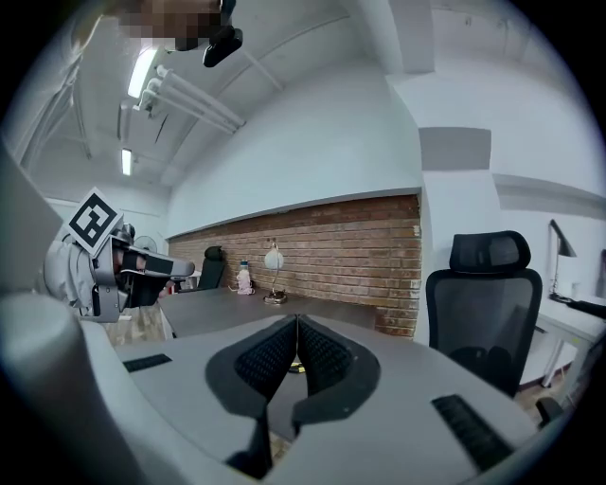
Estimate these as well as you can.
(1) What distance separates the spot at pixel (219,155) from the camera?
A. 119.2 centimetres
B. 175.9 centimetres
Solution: B. 175.9 centimetres
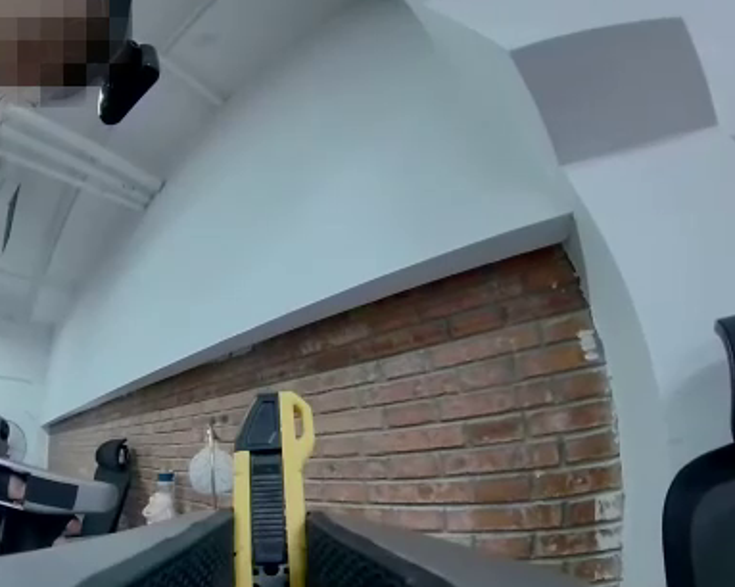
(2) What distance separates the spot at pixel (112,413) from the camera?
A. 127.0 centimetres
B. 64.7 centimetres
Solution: A. 127.0 centimetres
